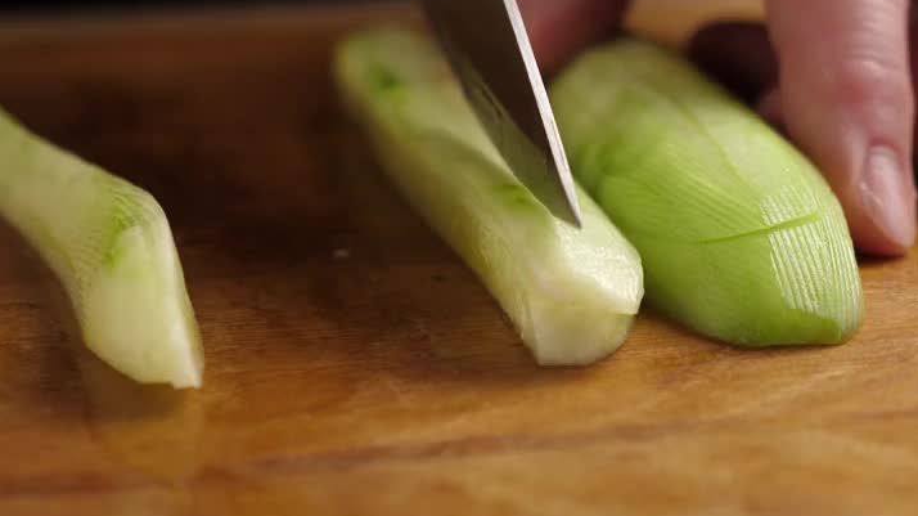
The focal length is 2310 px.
(1) How far off is the peeled cucumber strip located at (489, 200) from whoever took this picture? Roughly is fine.
Solution: 12 inches
